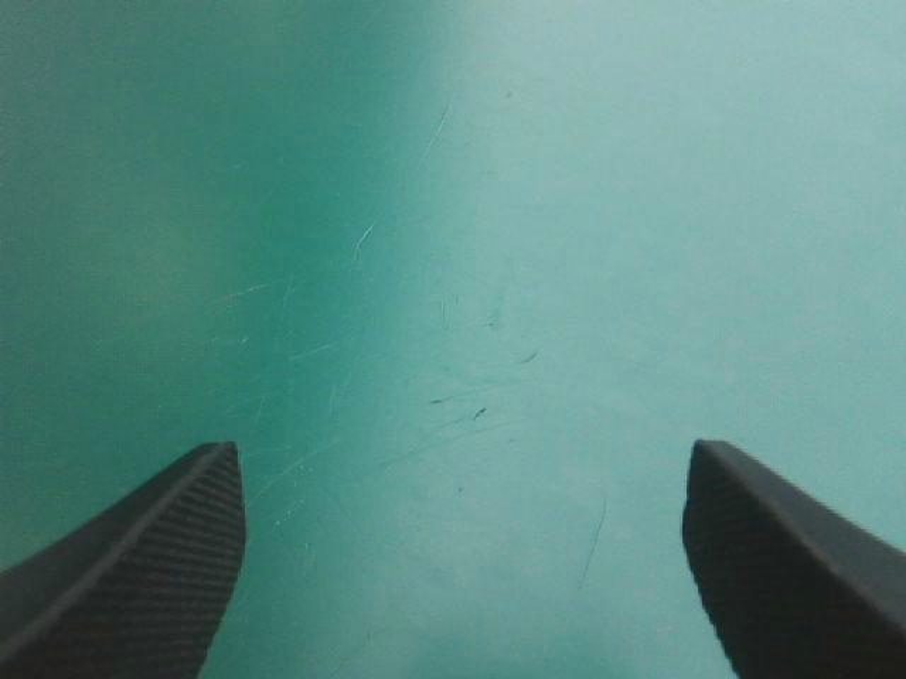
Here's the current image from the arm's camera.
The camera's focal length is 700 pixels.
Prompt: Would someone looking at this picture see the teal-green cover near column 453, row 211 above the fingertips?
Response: Yes

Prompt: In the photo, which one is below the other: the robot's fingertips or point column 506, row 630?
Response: Point column 506, row 630

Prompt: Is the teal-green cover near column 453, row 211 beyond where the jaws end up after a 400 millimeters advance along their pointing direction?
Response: No

